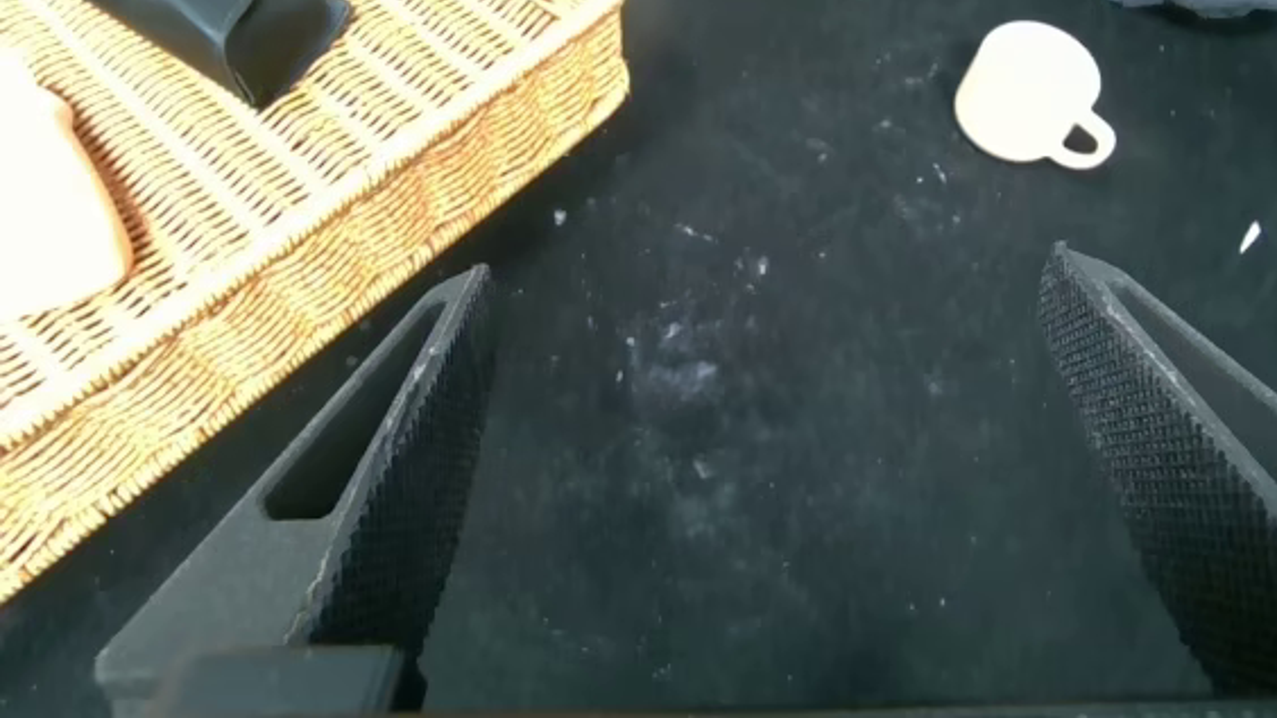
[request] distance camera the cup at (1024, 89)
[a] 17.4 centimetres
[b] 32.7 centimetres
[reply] b
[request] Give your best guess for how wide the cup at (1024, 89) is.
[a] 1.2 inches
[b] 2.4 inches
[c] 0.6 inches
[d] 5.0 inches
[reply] b
